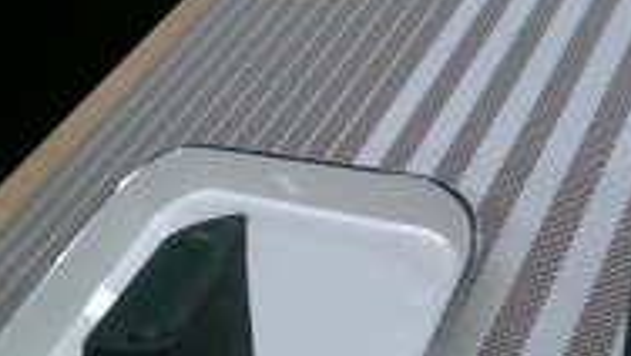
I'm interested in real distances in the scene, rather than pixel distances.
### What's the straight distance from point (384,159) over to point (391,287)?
59 mm.

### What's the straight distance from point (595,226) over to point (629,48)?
83 mm.

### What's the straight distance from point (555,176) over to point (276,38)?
168 mm.

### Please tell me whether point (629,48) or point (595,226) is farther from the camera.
Point (629,48).

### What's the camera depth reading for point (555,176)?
233 mm.

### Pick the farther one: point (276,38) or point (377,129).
Point (276,38).

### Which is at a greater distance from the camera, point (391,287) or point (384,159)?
Point (384,159).

